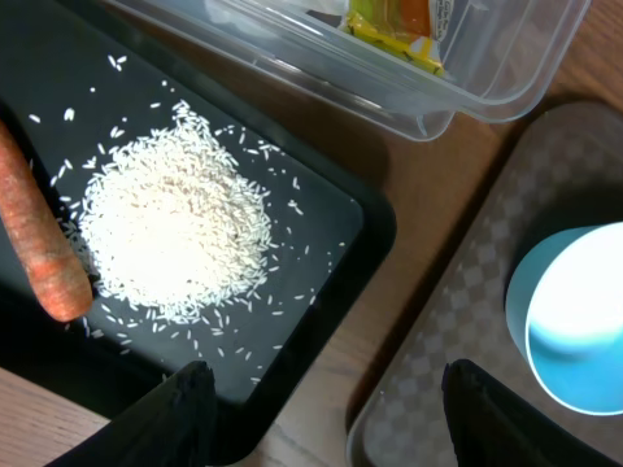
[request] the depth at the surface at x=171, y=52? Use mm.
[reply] I'd estimate 233mm.
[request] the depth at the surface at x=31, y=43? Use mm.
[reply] I'd estimate 238mm.
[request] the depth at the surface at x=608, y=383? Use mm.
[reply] I'd estimate 265mm.
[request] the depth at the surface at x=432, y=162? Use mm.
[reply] I'd estimate 267mm.
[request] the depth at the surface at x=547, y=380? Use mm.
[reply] I'd estimate 257mm.
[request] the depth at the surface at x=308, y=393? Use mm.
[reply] I'd estimate 288mm.
